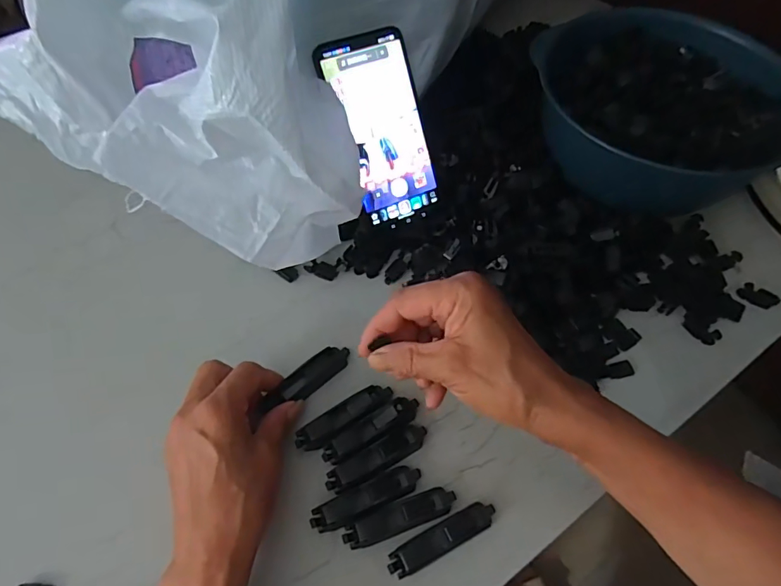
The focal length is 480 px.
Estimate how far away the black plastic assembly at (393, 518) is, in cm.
31.1
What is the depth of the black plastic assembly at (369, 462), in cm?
32.9
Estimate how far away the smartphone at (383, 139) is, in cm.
40.0
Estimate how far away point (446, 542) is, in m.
0.30
